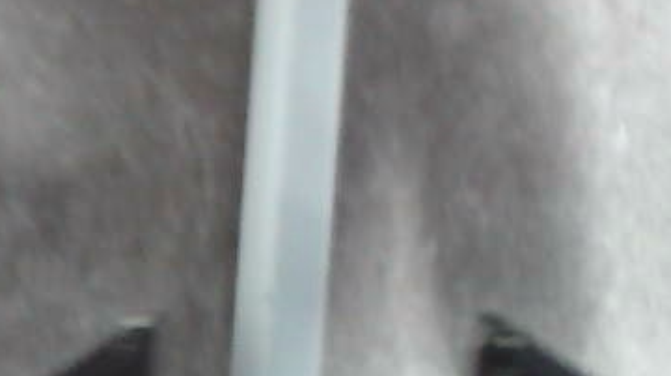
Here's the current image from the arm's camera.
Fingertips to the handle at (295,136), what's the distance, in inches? approx. 1.5 in
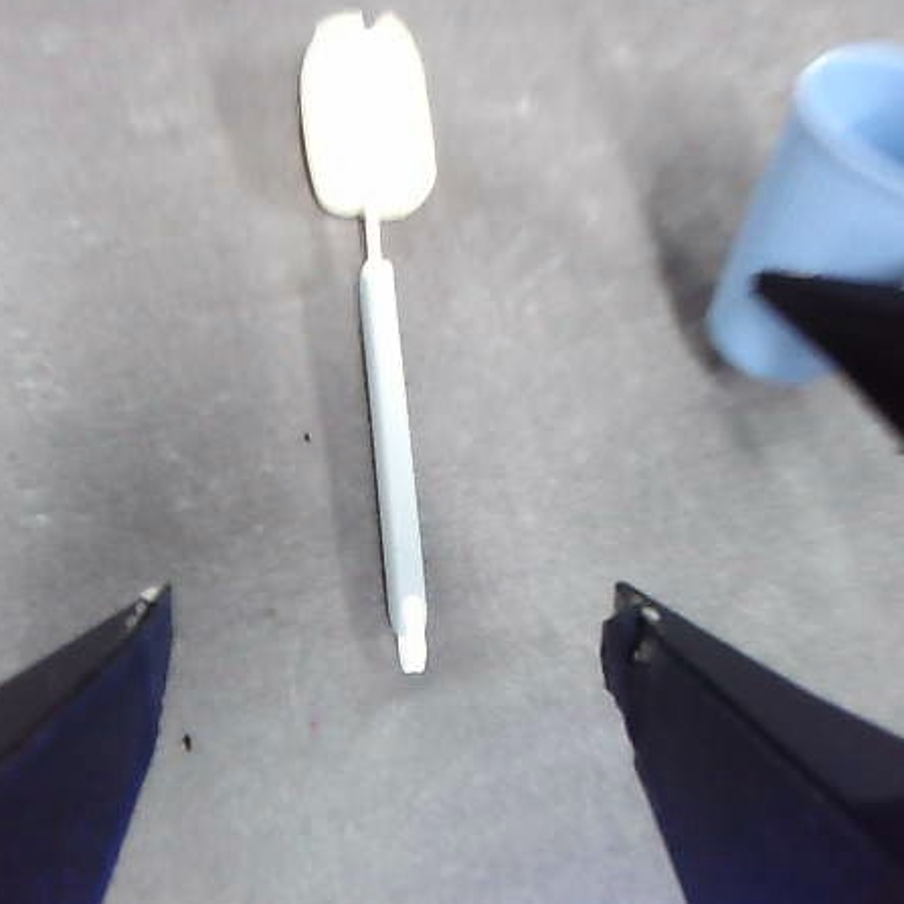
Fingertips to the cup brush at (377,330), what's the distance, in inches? approx. 9.7 in
